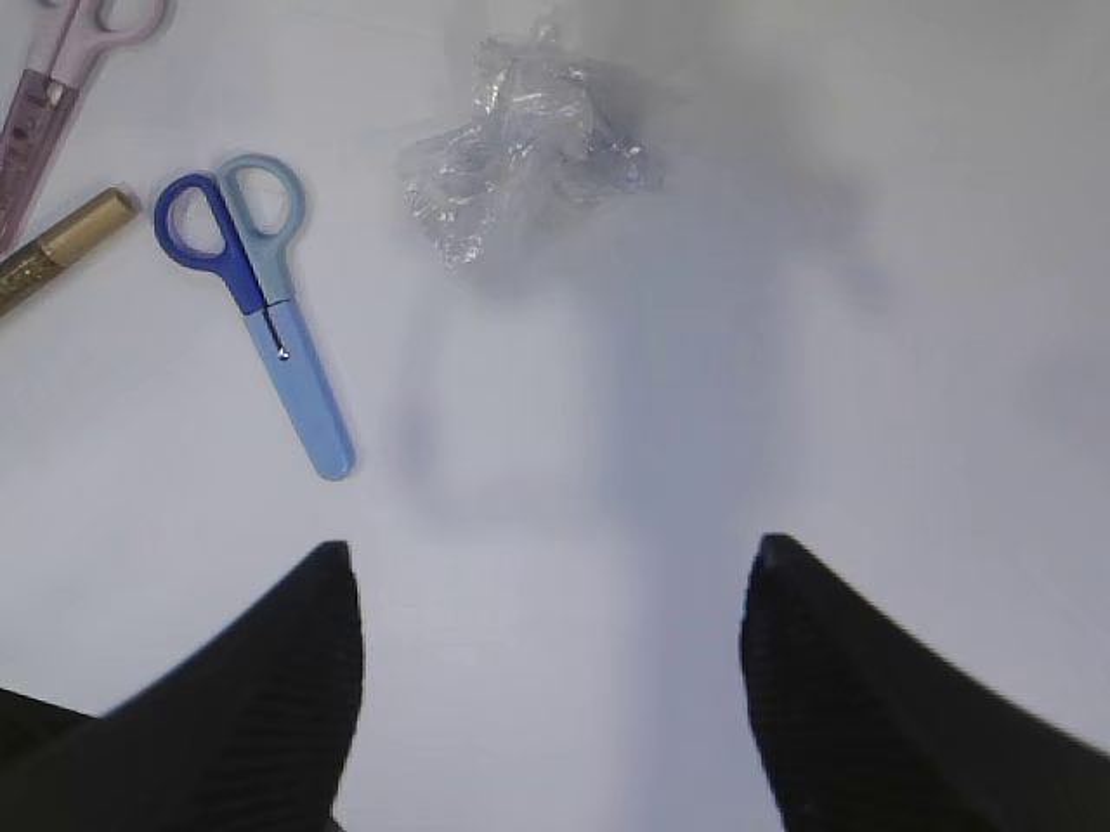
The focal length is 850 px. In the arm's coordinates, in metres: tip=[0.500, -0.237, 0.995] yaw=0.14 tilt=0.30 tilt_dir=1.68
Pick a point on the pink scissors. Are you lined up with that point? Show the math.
Pink scissors: at (75, 35)
Going straight down, the gripper lands at: (535, 382)
Error right in the picture ≈ -0.167 m
Error up in the picture ≈ 0.129 m
Picture right, in the arm's axes = (cos(yaw), sin(yaw)) = (cos(0.14), sin(0.14)) = (0.990, 0.140)
Picture up, in the arm's axes = (-sin(yaw), cos(yaw)) = (-0.140, 0.990)
Move = error right × picture right + error up × picture up = -0.167 × (0.990, 0.140) + 0.129 × (-0.140, 0.990) = (-0.183, 0.104) m
Target = tip + move = (0.500, -0.237) + (-0.183, 0.104) = (0.317, -0.133) m
Distance to move = √((-0.183)² + 0.104²) = 0.210 m
Lined up (within 0.02 m)? 0.210 ≥ 0.02, so no
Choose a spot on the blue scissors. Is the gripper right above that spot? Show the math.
Blue scissors: at (252, 264)
Going straight down, the gripper lands at: (535, 382)
Error right in the picture ≈ -0.105 m
Error up in the picture ≈ 0.045 m
Picture right, in the arm's axes = (cos(yaw), sin(yaw)) = (cos(0.14), sin(0.14)) = (0.990, 0.140)
Picture up, in the arm's axes = (-sin(yaw), cos(yaw)) = (-0.140, 0.990)
Move = error right × picture right + error up × picture up = -0.105 × (0.990, 0.140) + 0.045 × (-0.140, 0.990) = (-0.110, 0.030) m
Target = tip + move = (0.500, -0.237) + (-0.110, 0.030) = (0.390, -0.207) m
Distance to move = √((-0.110)² + 0.030²) = 0.114 m
Lined up (within 0.02 m)? 0.114 ≥ 0.02, so no
